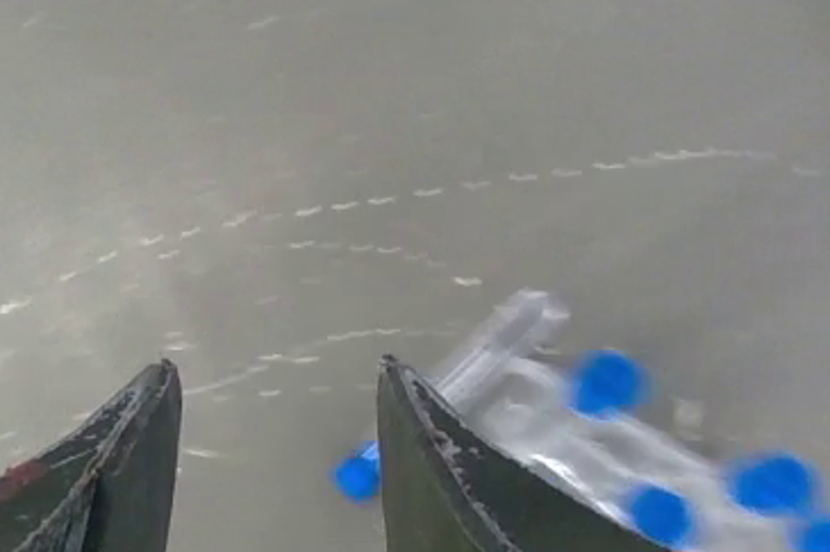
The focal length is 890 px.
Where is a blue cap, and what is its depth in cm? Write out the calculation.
Location: (610, 382)
Endpoints: (609, 350), (609, 414)
Size in pixels = 414 − 350 = 64 px
Actual size ≈ 1.5 cm
Depth = focal length × actual size / size in pixels = 890 × 1.5 / 64 = 20.9 cm
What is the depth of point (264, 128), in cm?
29.3
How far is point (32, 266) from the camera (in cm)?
29.3
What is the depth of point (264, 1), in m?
0.296
